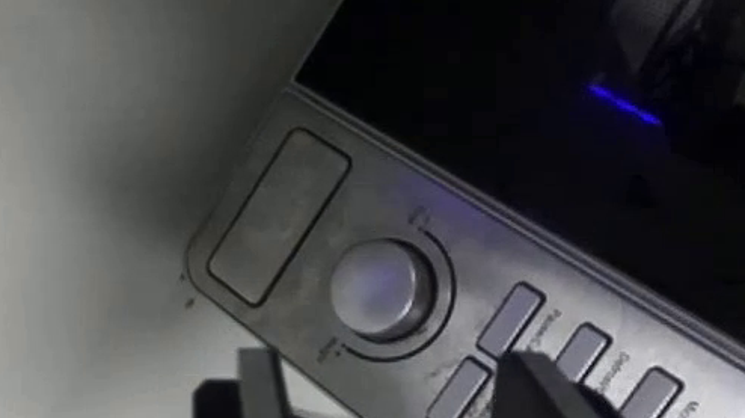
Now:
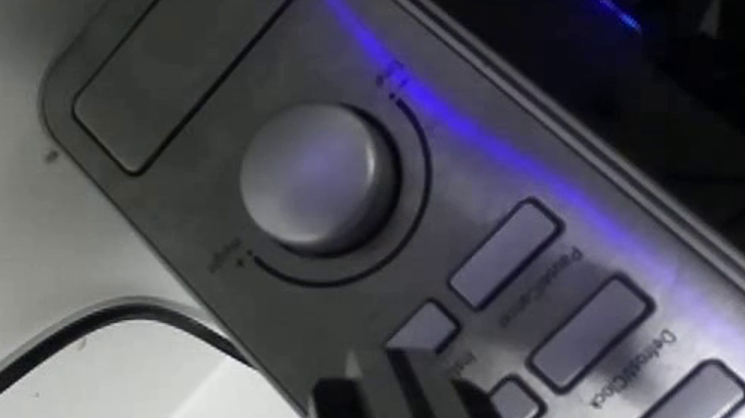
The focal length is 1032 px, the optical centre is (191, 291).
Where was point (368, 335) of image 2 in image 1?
[431, 389]
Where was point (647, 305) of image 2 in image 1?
[607, 340]
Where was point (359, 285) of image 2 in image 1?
[419, 355]
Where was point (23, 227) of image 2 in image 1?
[174, 357]
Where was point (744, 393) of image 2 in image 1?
[678, 385]
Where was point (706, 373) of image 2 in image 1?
[652, 376]
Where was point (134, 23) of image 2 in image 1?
[242, 205]
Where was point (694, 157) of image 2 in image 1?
[620, 240]
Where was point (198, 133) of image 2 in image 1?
[296, 271]
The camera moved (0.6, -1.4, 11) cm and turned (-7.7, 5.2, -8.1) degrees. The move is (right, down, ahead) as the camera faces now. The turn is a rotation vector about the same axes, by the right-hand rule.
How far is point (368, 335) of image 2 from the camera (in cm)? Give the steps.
In image 1: (431, 389)
Lens distortion: small
Without the rotation = (431, 389) rotated by (7.7, -5.2, 8.1) degrees = (327, 275)
Disparity in y = 275 - 335 = -60 px
Pixels from centre = 275 - 291 = -16 px
Depth = (focal length * move down - pixels from centre * move ahead) / disparity = (1032 * (-1.4) - (-16) * 11) / (-60) = (-1444.8 - (-176)) / (-60) = -1268.8 / (-60) = 21.1 cm
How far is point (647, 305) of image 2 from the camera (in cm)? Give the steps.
In image 1: (607, 340)
Lens distortion: small
Without the rotation = (607, 340) rotated by (7.7, -5.2, 8.1) degrees = (501, 252)
Disparity in x = 501 - 647 = -146 px
Pixels from centre = 501 - 191 = 310 px
Depth = (focal length * move right - pixels from centre * move ahead) / disparity = (1032 * 0.6 - 310 * 11) / (-146) = (619.2 - 3410) / (-146) = -2790.8 / (-146) = 19.1 cm
